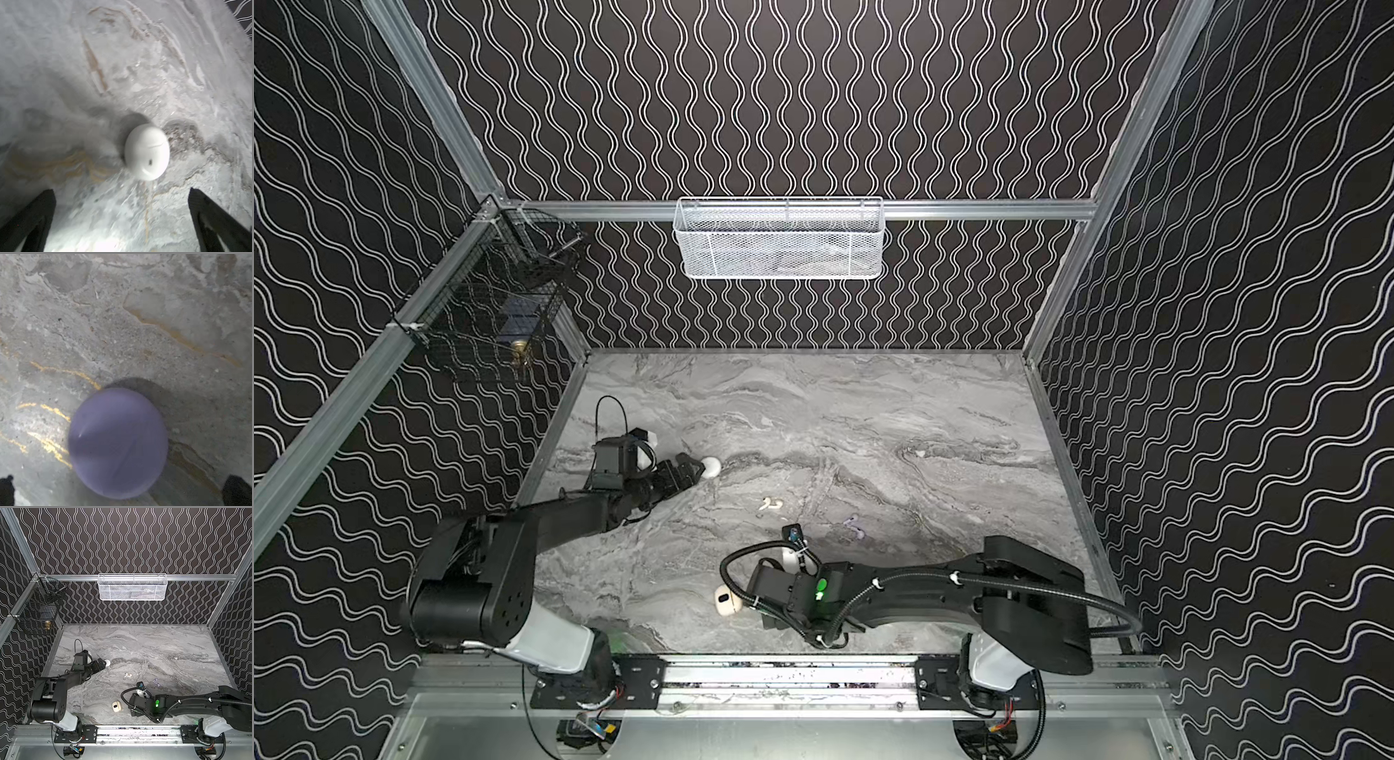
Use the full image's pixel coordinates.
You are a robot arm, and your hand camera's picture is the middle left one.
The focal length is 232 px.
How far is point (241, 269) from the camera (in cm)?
12.1
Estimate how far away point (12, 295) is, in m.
0.136
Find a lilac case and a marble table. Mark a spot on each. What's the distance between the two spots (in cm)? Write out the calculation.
Lilac case: pixel (118, 443), depth ≈ 10.6 cm
Marble table: pixel (195, 301), depth ≈ 12.3 cm
Offset in the image plane ≈ 7.7 cm
Depth offset = 12.3 - 10.6 = 1.7 cm
Distance = √(offset in the image plane² + depth offset²) = √(7.7² + 1.7²) = 7.9 cm
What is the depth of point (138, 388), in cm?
12.7
